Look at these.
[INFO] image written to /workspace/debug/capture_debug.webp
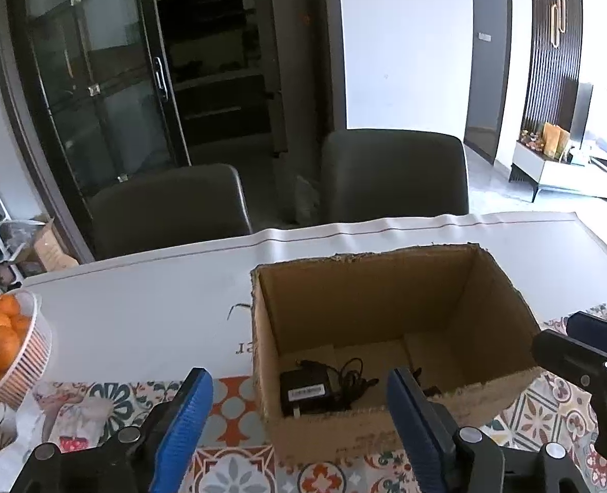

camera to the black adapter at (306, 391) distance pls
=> 0.295 m.
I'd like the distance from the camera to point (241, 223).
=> 0.617 m.
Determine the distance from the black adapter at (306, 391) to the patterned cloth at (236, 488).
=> 0.131 m.
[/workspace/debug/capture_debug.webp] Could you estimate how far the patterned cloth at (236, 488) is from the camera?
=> 0.248 m.
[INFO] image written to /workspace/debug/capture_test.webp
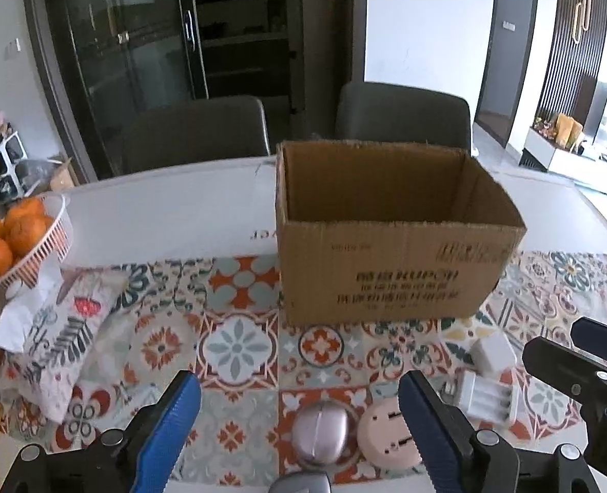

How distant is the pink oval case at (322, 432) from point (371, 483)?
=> 0.071 m.
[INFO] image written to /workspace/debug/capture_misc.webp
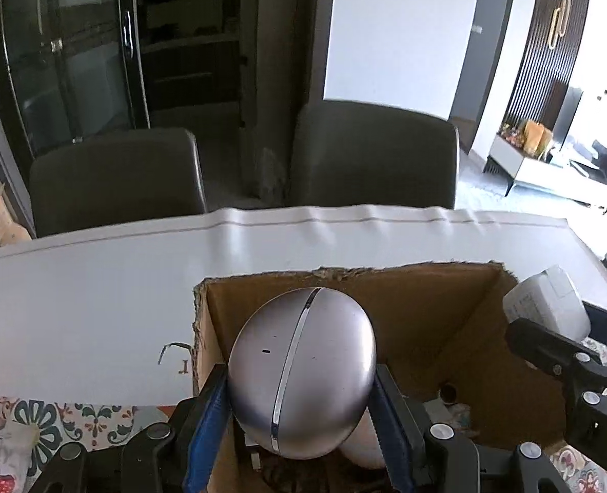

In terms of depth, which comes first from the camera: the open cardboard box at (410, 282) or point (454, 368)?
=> The open cardboard box at (410, 282).
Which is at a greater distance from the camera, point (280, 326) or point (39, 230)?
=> Point (39, 230).
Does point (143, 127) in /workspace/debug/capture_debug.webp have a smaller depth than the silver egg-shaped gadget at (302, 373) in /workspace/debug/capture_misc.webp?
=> Nope.
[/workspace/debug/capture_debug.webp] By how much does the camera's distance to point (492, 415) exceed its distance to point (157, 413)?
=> 0.162 m.
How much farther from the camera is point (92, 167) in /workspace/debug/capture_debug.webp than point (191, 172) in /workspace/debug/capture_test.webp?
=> 0.719 m.
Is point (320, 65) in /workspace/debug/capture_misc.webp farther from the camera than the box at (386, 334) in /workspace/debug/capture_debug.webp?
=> Yep.
